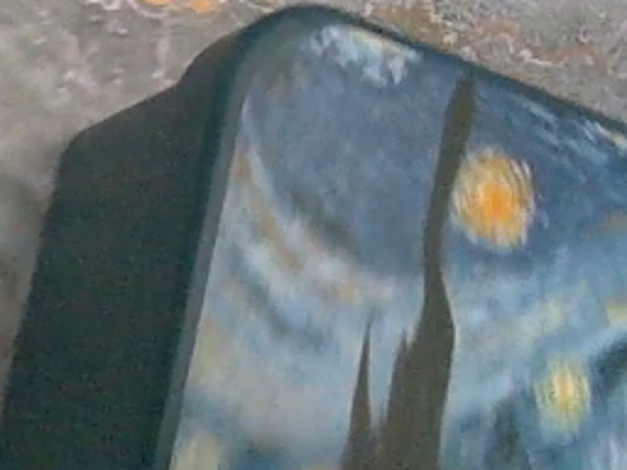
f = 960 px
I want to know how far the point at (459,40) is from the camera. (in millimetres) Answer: Roughly 227 millimetres.
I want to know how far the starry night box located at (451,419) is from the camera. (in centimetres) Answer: I'd estimate 12.3 centimetres.
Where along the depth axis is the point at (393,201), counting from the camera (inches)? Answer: 4.7 inches.
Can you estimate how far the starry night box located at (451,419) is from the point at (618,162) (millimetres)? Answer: I'd say 45 millimetres.
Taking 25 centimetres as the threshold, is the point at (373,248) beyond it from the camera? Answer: no
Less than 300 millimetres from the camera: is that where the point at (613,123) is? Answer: yes
